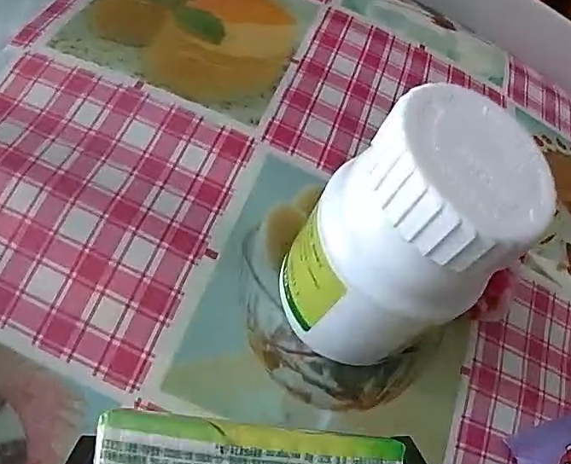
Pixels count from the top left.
I need the actual distance from the white board at (x=517, y=17) to the point at (x=450, y=455), not the on-screen one. Measure in mm. Answer: 325
What's the distance to the point at (x=450, y=455) from the camera position? Measure in mm. Answer: 186
does the green label at (x=313, y=280) exceed 300 mm in distance from the camera
Write 1 for yes and 0 for no. Answer: 0
Tell me the distance from the viewpoint to the white board at (x=517, y=17). Measure in mm. Answer: 353
If you measured straight from the green label at (x=313, y=280) to the point at (x=383, y=368) with a ruler, what would you get? Measure in mm. Answer: 60
